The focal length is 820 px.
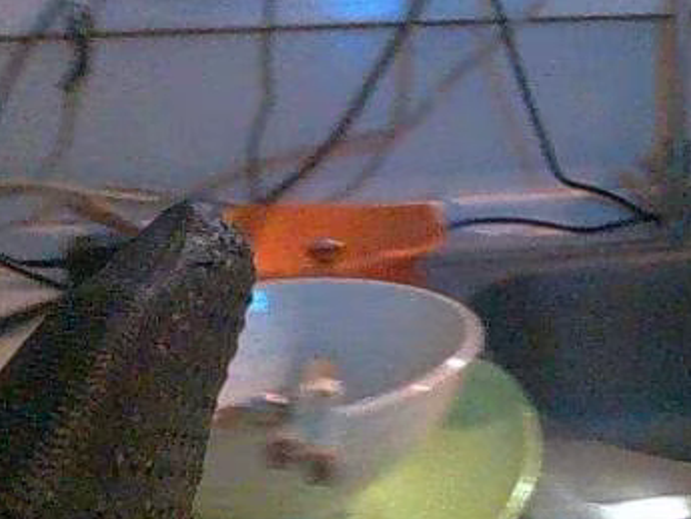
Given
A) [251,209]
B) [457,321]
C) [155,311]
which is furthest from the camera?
[251,209]

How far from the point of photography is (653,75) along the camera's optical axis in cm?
70.1

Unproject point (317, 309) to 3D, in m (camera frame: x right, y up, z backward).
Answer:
(-0.013, -0.023, -0.388)

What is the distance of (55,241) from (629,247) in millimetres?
488

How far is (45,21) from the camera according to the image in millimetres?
664

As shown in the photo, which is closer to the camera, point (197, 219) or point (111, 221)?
point (197, 219)

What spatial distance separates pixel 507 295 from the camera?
2.064ft

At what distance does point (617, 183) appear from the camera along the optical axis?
0.725 metres

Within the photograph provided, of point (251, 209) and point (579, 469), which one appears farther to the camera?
point (251, 209)

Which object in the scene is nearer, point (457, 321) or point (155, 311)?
point (155, 311)

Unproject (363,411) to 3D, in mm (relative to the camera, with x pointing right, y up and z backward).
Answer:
(6, -47, -258)

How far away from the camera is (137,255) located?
0.289ft

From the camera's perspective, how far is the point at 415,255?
48.7 centimetres

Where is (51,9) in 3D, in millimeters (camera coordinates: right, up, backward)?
(-236, 202, -662)

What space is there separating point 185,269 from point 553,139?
671mm

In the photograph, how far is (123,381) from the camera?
7.2cm

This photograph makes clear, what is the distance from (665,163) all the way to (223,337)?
0.674m

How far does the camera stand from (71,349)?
0.072m

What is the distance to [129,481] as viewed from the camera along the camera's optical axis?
7.3 centimetres

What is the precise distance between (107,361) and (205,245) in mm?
24

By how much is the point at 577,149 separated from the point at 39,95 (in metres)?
0.467

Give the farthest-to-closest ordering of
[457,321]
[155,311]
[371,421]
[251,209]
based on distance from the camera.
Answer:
[251,209] > [457,321] > [371,421] > [155,311]
